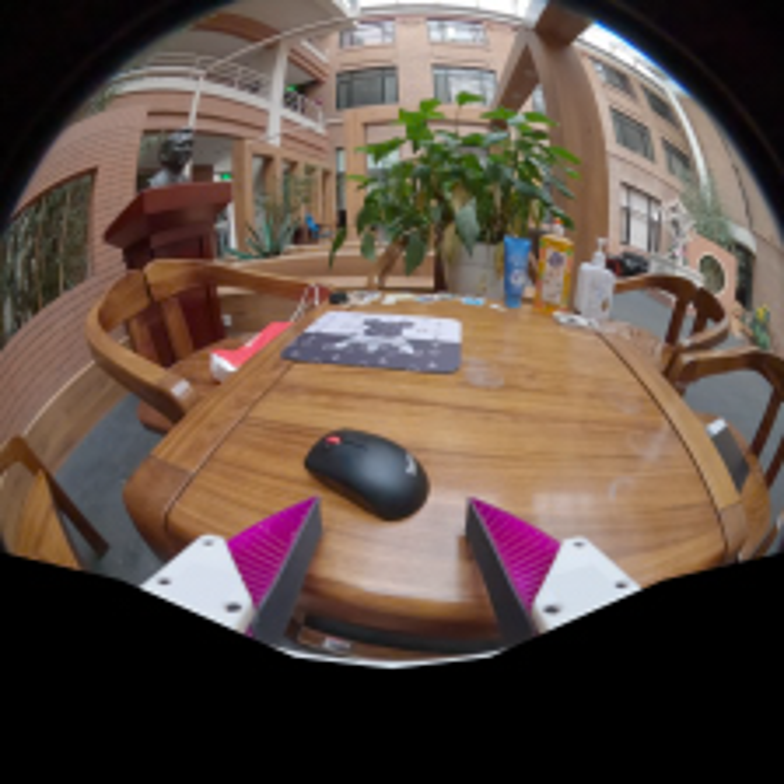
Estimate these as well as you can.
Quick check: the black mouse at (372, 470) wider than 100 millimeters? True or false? False.
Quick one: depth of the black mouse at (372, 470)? 209 millimeters.
